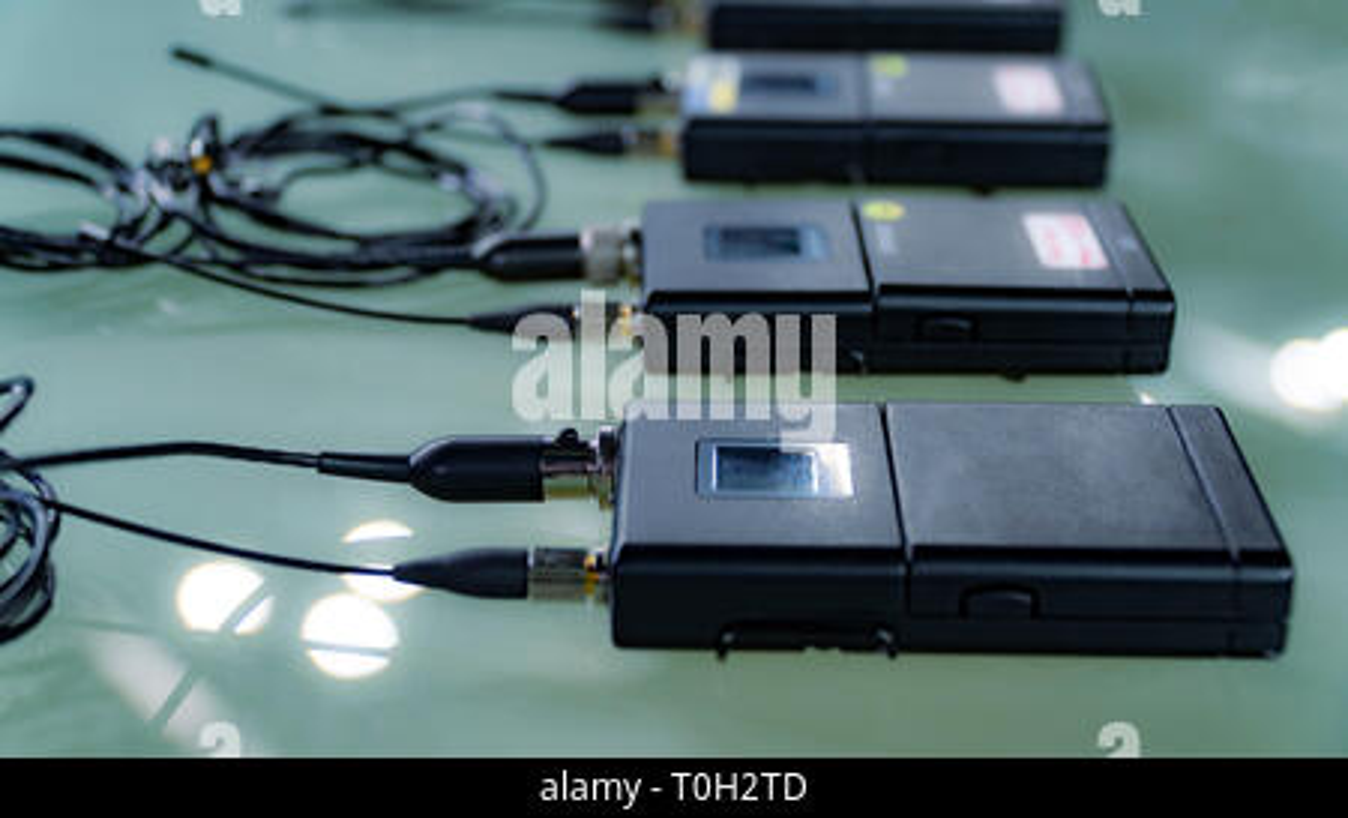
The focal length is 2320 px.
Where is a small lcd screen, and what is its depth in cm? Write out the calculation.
Position in the image: (774, 468)
Opposite edges: (699, 468), (849, 471)
Span in the image = √((849 − 699)² + (471 − 468)²) = 150 px
Actual span ≈ 2.2 cm
Depth = focal length × actual span / span in the image = 2320 × 2.2 / 150 = 34.0 cm
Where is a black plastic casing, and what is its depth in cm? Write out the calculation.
Position in the image: (957, 537)
Opposite edges: (615, 537), (1280, 537)
Span in the image = 1280 − 615 = 665 px
Actual span ≈ 9.4 cm
Depth = focal length × actual span / span in the image = 2320 × 9.4 / 665 = 32.8 cm
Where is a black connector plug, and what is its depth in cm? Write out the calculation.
Position in the image: (600, 97)
Opposite edges: (498, 97), (672, 94)
Span in the image = √((672 − 498)² + (97 − 94)²) = 174 px
Actual span ≈ 3.7 cm
Depth = focal length × actual span / span in the image = 2320 × 3.7 / 174 = 49.3 cm
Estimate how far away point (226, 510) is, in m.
0.36
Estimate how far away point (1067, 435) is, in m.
0.34
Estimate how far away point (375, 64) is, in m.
0.52
